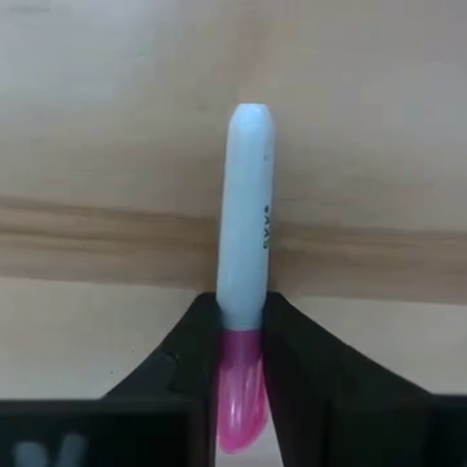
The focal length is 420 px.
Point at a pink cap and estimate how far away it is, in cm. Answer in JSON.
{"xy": [243, 397], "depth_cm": 10.2}
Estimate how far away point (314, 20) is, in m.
0.092
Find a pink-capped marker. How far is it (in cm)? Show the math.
Location: (249, 157)
Endpoints: (218, 277), (266, 278)
Size in pixels = √((266 - 218)² + (278 - 277)²) = 48 px
Physical size ≈ 1.1 cm
Distance = focal length × physical size / size in pixels = 420 × 1.1 / 48 = 9.6 cm
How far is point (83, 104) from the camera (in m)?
0.096
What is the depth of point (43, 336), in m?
0.114
